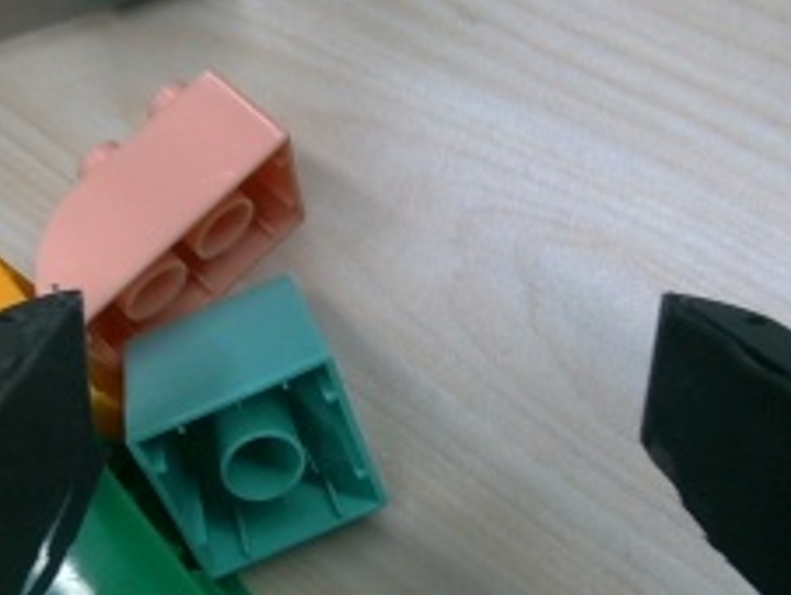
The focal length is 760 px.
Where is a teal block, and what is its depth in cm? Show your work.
Location: (246, 446)
Edge pixels: (194, 316), (292, 545)
Apparent size = sqrt((292 - 194)**2 + (545 - 316)**2) = 249 px
Real size ~ 4.0 cm
Depth = focal length * real size / apparent size = 760 * 4.0 / 249 = 12.2 cm
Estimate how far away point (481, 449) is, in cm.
13.4
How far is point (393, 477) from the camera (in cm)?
13.3
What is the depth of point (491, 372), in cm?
13.8
